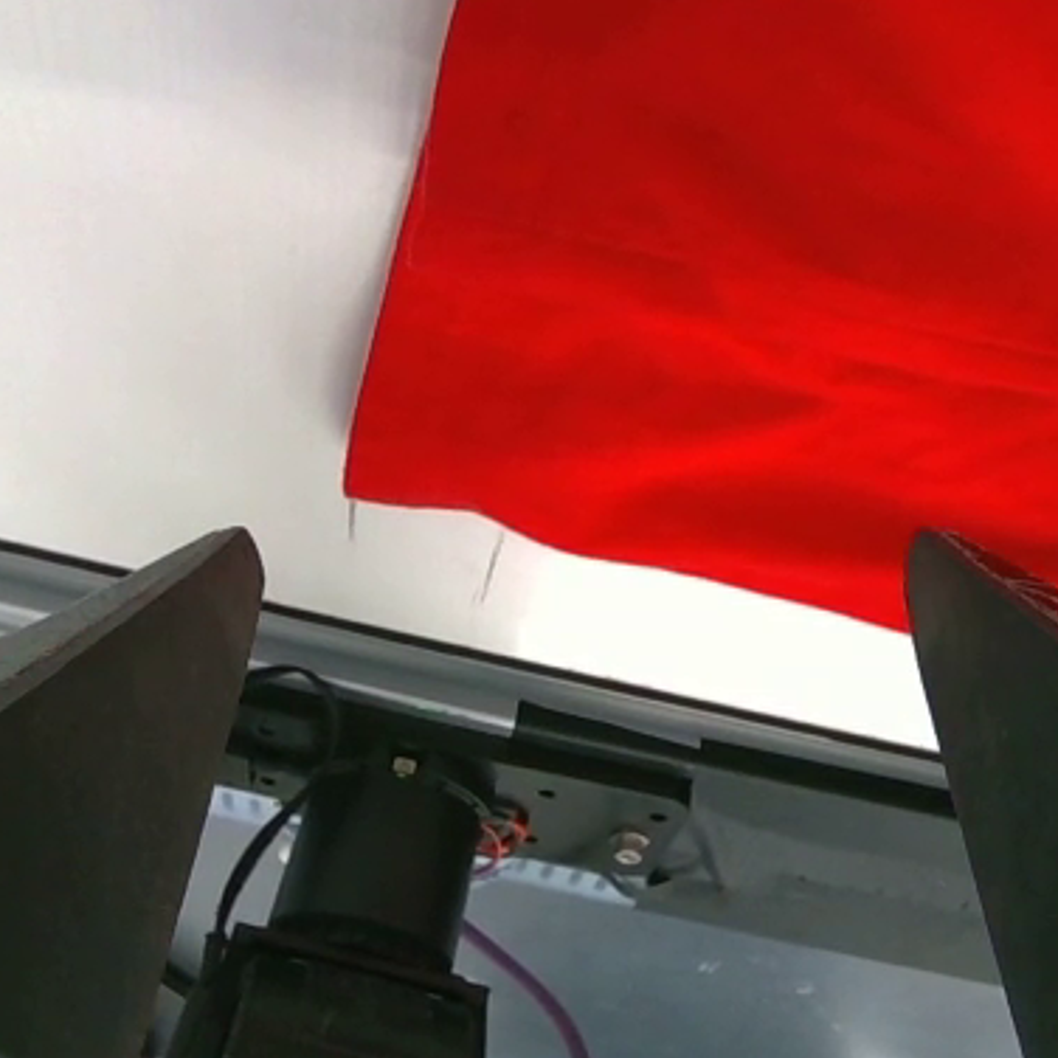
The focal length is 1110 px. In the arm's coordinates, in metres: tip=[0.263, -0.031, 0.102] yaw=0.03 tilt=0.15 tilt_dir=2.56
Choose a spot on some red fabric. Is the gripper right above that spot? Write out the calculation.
Red fabric: at (960, 128)
Spot straight below the gripper: (640, 189)
Offset right in the picture ≈ 0.057 m
Offset up in the picture ≈ 0.017 m
Picture right, in the arm's axes = (cos(yaw), sin(yaw)) = (cos(0.03), sin(0.03)) = (1.000, 0.030)
Picture up, in the arm's axes = (-sin(yaw), cos(yaw)) = (-0.030, 1.000)
Move = offset right · picture right + offset up · picture up = 0.057 · (1.000, 0.030) + 0.017 · (-0.030, 1.000) = (0.056, 0.019) m
New position = tip + move = (0.263, -0.031) + (0.056, 0.019) = (0.319, -0.012) m
Distance to move = √(0.056² + 0.019²) = 0.059 m
Lined up (within 0.02 m)? 0.059 ≥ 0.02, so no
